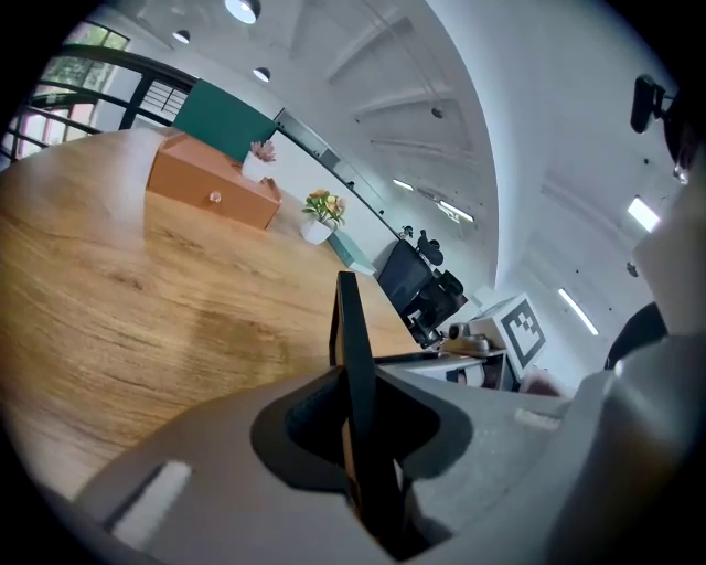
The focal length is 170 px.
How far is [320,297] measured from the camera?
30.9 cm

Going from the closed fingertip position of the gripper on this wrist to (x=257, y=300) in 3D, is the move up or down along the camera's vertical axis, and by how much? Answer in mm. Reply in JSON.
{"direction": "up", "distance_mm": 32}

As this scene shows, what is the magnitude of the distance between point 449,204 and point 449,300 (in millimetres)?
3881

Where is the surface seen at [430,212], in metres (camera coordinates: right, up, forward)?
(2.477, 2.352, 4.927)

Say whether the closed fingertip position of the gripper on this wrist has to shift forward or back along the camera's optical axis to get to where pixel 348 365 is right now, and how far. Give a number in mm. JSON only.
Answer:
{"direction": "back", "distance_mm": 19}

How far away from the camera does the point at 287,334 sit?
0.640ft

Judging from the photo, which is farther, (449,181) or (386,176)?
(386,176)

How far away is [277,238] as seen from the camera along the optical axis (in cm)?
34.0

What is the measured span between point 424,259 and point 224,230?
4.473 ft

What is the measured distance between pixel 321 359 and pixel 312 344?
23mm

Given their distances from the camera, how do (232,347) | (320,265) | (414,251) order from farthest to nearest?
(414,251)
(320,265)
(232,347)

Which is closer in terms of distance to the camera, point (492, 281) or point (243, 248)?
point (243, 248)

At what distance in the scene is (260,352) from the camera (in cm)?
15.3

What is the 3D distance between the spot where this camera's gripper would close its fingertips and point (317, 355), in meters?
0.118

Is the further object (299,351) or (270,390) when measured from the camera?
(299,351)

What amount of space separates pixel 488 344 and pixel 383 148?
632.4 cm

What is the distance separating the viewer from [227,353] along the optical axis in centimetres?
12.6

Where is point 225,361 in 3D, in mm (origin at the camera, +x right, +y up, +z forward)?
(-116, -69, 120)

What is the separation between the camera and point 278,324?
0.641 ft

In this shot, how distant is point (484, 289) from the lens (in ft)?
12.711

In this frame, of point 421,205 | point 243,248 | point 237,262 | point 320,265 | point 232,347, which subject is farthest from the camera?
point 421,205

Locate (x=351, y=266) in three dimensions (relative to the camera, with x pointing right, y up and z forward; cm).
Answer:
(-1.2, 5.9, 54.7)

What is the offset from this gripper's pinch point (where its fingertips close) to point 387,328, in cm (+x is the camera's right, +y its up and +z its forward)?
(7.9, -6.4, 32.0)

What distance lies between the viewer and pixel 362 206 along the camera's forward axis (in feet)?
2.966

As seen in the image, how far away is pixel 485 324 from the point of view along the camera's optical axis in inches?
5.35

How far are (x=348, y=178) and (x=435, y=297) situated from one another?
5693mm

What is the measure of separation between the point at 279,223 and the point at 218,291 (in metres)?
0.300
